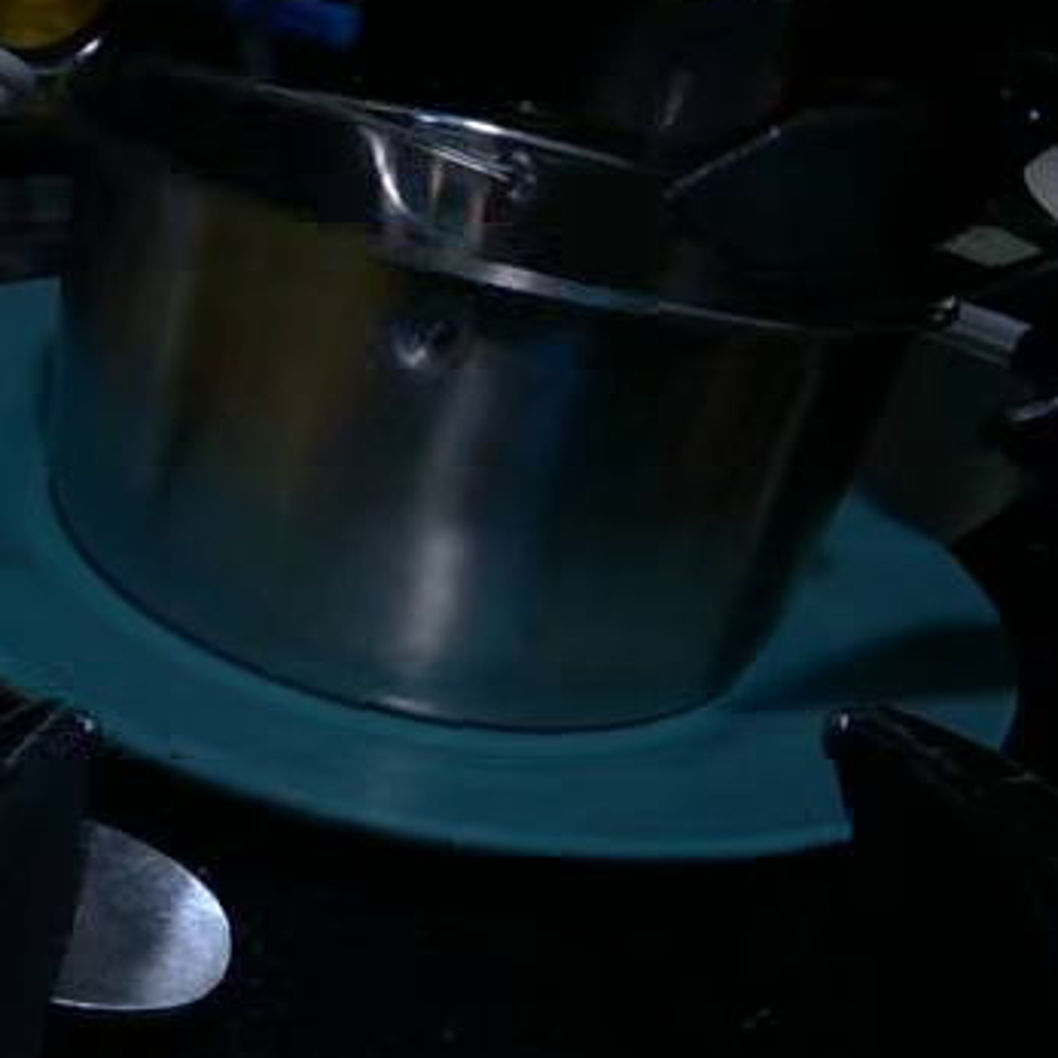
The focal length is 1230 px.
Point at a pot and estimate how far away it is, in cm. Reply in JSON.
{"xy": [431, 422], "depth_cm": 16.7}
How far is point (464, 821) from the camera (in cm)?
15.0
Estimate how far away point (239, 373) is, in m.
0.17
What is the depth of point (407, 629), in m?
0.18
